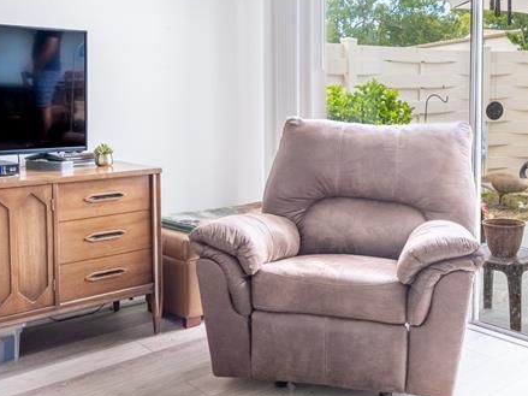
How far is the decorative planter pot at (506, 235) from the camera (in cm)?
293.0
